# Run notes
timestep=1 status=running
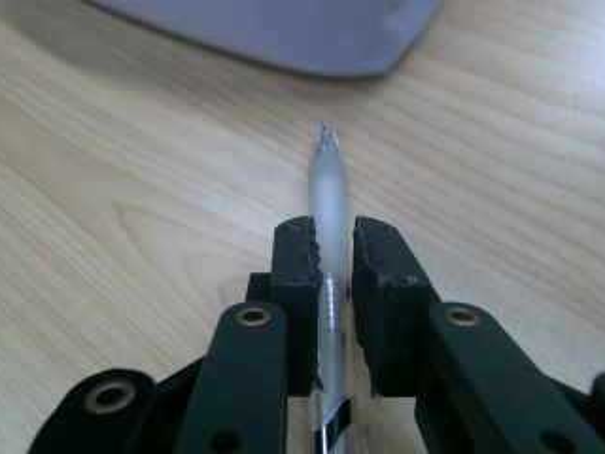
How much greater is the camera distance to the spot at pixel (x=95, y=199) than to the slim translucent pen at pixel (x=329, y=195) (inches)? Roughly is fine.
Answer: 1 inch.
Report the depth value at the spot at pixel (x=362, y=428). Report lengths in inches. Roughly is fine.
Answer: 3 inches.
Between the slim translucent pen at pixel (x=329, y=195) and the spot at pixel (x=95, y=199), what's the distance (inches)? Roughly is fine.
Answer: 3 inches.
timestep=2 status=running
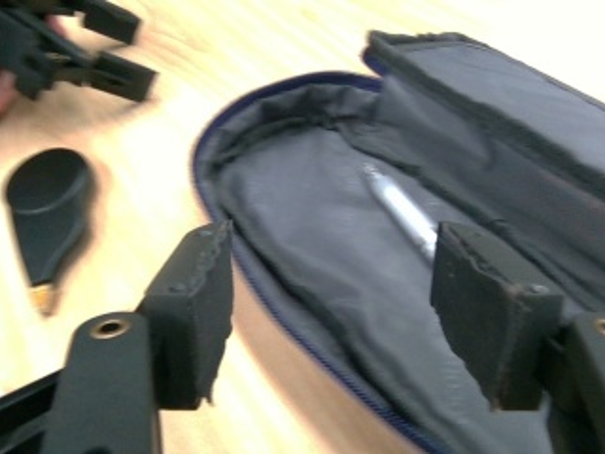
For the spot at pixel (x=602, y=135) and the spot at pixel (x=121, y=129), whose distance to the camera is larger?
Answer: The spot at pixel (x=121, y=129).
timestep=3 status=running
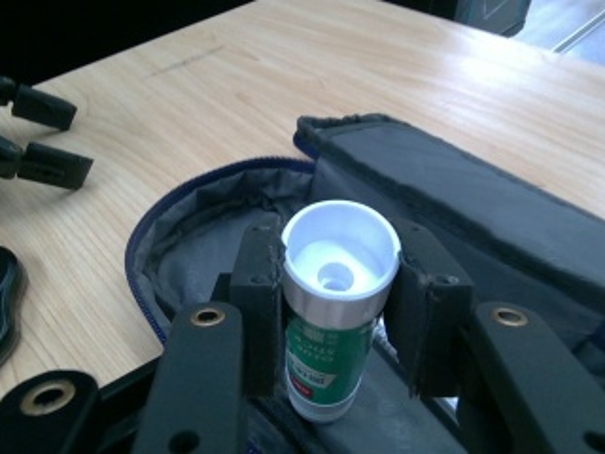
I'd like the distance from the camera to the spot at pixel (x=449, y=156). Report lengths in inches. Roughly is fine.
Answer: 10 inches.
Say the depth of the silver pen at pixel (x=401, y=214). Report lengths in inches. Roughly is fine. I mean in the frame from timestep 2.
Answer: 8 inches.
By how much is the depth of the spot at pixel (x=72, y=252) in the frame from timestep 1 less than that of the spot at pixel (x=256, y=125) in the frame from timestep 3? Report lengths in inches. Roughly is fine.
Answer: 7 inches.
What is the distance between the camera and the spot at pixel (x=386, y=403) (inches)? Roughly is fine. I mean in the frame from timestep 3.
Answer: 6 inches.
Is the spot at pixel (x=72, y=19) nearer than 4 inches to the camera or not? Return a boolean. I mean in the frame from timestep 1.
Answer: False
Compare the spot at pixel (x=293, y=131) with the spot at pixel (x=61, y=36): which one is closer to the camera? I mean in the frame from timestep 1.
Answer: The spot at pixel (x=293, y=131).
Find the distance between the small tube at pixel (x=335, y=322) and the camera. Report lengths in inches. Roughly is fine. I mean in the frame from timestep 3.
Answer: 3 inches.
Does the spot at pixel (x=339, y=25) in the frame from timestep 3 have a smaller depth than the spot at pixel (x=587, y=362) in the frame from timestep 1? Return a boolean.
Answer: False
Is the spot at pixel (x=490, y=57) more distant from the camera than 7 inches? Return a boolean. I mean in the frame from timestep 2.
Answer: True
